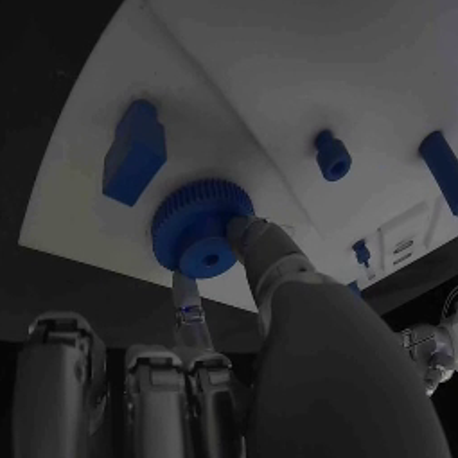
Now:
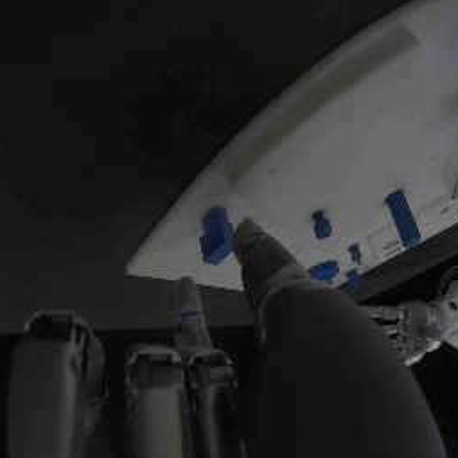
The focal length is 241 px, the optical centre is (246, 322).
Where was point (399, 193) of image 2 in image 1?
[438, 135]
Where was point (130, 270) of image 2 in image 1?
[26, 241]
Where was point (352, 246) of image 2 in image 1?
[359, 243]
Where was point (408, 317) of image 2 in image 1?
[414, 343]
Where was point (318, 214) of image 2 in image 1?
[326, 140]
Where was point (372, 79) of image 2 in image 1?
out of view
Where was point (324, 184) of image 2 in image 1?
[338, 65]
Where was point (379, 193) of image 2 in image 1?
[414, 135]
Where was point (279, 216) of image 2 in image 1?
[256, 126]
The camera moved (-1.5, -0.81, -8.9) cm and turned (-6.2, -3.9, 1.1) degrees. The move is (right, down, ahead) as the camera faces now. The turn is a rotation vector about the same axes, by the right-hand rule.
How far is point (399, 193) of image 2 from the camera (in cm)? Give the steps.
In image 1: (438, 135)
Lens distortion: too large to triangulate
Depth ≈ 16.5 cm
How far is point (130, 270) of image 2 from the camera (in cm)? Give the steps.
In image 1: (26, 241)
Lens distortion: too large to triangulate
Depth ≈ 18.7 cm
